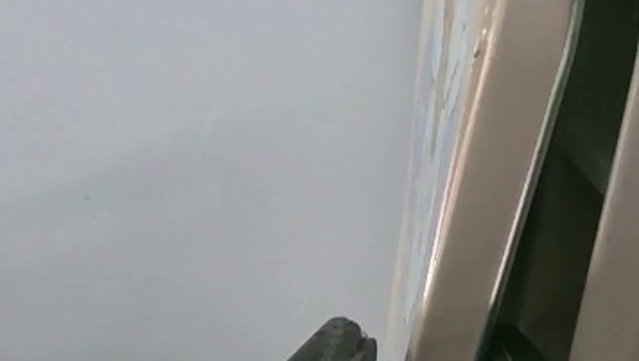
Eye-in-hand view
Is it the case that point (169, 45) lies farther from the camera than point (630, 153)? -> yes
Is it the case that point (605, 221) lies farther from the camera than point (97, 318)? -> no
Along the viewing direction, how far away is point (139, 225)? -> 0.494 m
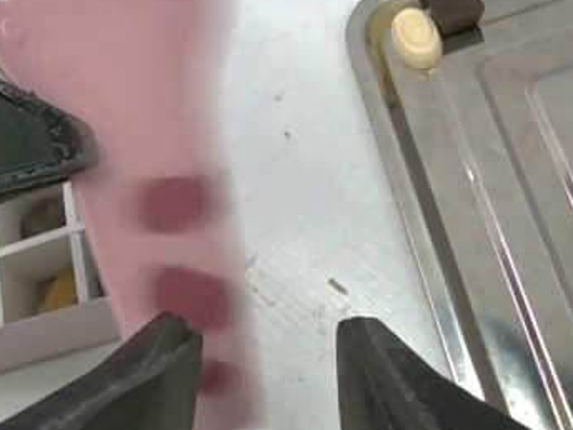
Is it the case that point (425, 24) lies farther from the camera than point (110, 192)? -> yes
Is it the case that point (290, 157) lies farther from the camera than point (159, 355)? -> yes
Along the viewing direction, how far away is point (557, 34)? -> 0.408 m
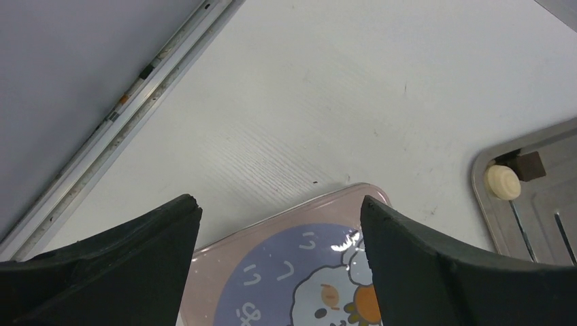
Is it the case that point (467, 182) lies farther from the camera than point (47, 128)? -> yes
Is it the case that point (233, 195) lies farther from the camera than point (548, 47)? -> no
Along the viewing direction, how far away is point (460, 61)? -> 0.327 m
